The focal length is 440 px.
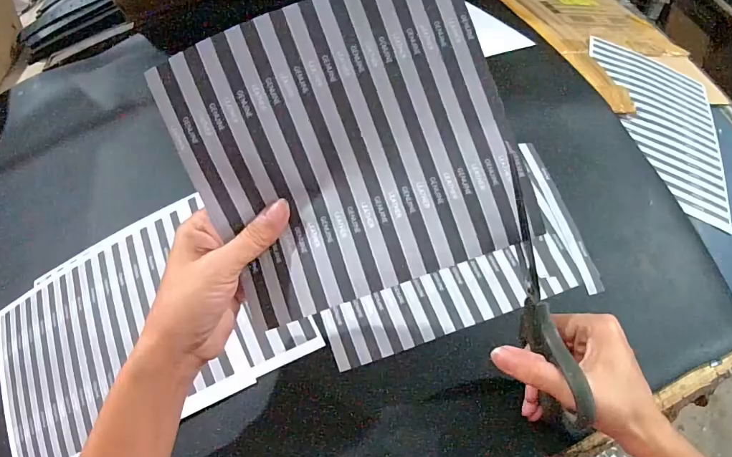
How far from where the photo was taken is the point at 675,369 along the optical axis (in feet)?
1.025

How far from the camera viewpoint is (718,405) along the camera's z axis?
3.122 ft

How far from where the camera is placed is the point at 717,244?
38.5 centimetres

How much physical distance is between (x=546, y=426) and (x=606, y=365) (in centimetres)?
9.1

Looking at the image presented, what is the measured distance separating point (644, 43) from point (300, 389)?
76.9cm

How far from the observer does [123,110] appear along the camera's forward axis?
20.82 inches

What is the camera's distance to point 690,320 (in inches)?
13.33

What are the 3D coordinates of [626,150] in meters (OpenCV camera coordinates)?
(0.310, -0.107, 0.463)

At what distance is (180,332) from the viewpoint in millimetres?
245

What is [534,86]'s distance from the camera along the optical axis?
52.6 cm

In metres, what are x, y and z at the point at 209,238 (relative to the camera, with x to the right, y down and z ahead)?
(-0.100, 0.004, 0.269)

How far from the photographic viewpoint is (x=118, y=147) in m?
0.490

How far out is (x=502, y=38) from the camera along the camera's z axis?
579 millimetres

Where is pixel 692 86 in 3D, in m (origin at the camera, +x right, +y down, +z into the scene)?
(0.520, -0.263, 0.550)

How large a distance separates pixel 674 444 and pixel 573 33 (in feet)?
2.126
